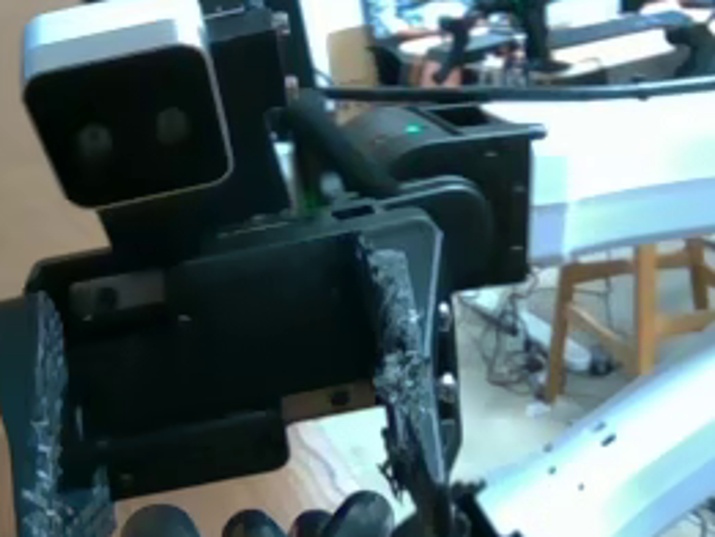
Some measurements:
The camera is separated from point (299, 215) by 10 in.
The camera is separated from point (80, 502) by 8 in.
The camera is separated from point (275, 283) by 9 in.
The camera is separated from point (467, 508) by 17 in.
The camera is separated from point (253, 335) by 9 in.
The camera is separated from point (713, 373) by 17 in.
